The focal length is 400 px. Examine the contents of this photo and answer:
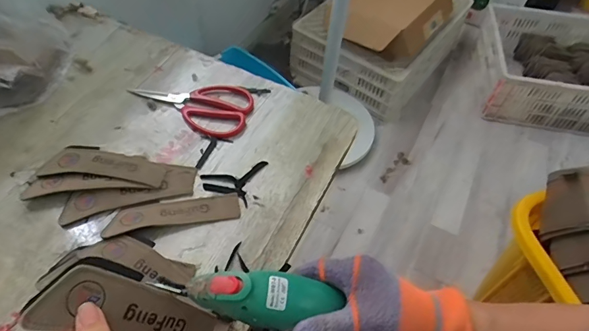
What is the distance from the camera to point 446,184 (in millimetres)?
1204

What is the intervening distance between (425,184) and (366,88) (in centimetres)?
36.2

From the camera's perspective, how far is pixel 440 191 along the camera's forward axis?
3.915 feet

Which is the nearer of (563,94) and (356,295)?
(356,295)

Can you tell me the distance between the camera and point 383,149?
1.255 m

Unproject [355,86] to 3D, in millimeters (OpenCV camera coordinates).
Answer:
(202, -262, 1335)

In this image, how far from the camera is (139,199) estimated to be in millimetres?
506

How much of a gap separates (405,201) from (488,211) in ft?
0.790

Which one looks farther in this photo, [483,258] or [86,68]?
[483,258]

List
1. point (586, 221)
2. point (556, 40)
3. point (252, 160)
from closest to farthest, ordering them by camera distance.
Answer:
point (252, 160), point (586, 221), point (556, 40)

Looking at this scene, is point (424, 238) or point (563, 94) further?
point (563, 94)

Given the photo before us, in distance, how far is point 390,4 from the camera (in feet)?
4.070

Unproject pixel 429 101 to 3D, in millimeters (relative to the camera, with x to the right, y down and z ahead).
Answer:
(446, -210, 1331)

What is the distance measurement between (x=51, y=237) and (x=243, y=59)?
81.7cm

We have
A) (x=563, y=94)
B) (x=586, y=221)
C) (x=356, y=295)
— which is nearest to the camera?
(x=356, y=295)

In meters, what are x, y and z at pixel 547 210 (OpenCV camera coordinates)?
(0.422, 0.074, 0.672)

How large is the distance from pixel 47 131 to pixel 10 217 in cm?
13.9

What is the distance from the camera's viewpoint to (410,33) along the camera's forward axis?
116.1 centimetres

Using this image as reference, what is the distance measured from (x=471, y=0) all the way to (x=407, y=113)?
54.8cm

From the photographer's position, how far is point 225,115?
599 mm

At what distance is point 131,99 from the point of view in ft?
2.013

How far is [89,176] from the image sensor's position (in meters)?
0.506

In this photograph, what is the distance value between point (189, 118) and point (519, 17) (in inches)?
54.95
